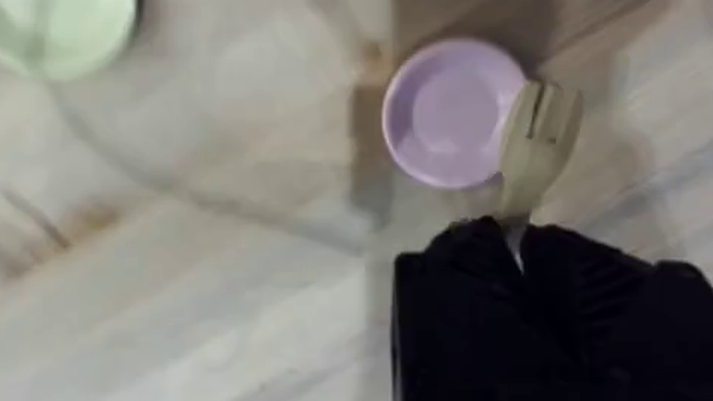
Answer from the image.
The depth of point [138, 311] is 32 cm.
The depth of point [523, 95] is 19 cm.
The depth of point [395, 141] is 28 cm.
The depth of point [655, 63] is 29 cm.
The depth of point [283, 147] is 29 cm.
